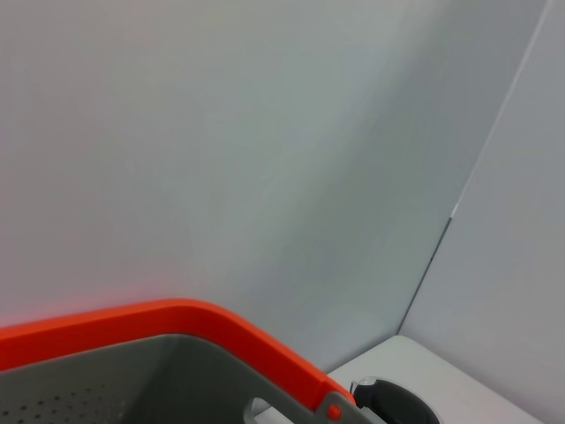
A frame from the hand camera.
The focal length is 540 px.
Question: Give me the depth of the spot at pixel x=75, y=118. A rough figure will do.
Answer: around 27cm

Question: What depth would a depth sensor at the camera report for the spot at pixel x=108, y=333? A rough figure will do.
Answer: around 34cm

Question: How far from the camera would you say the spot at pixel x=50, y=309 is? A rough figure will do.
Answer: around 32cm

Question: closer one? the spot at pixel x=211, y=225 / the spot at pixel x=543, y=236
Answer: the spot at pixel x=211, y=225

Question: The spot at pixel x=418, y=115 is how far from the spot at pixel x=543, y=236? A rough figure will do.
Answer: around 31cm

